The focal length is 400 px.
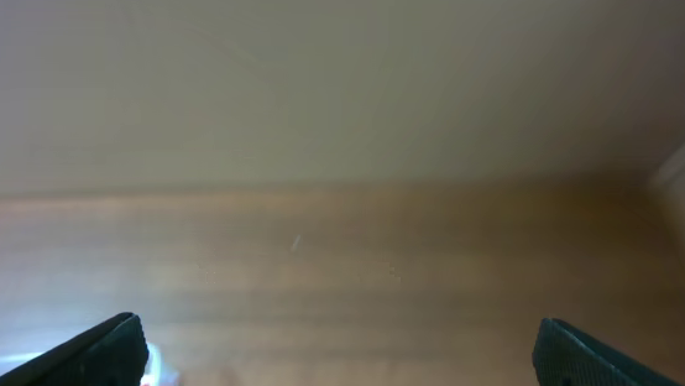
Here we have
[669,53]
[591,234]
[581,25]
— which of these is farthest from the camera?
[591,234]

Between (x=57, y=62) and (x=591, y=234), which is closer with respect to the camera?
(x=57, y=62)

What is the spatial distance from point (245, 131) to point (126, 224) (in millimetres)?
270

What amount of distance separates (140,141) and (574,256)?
26.69 inches

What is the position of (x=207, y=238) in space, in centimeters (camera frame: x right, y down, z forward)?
(-21.7, 7.2, 64.2)

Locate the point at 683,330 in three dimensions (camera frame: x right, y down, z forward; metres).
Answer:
(0.457, 0.185, 0.539)

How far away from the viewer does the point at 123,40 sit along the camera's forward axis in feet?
1.500

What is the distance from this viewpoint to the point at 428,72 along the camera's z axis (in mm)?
504

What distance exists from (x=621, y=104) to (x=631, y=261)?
0.235m

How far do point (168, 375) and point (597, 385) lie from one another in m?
0.563

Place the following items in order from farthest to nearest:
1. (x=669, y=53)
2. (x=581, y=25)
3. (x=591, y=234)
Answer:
(x=591, y=234), (x=669, y=53), (x=581, y=25)

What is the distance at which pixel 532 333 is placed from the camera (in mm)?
542

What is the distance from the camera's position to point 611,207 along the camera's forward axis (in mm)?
658

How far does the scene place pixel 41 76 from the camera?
19.56 inches

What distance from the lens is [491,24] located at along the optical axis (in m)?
0.449

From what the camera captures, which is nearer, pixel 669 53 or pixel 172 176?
pixel 669 53

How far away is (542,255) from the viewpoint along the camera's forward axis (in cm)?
61.0

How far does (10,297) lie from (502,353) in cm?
71.0

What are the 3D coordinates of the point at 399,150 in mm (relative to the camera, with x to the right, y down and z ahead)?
(90, -67, 627)

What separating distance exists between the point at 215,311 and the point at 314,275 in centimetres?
14.9

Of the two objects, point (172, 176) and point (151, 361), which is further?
point (172, 176)

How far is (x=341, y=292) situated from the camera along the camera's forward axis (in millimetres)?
584

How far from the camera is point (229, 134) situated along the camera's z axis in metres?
0.590
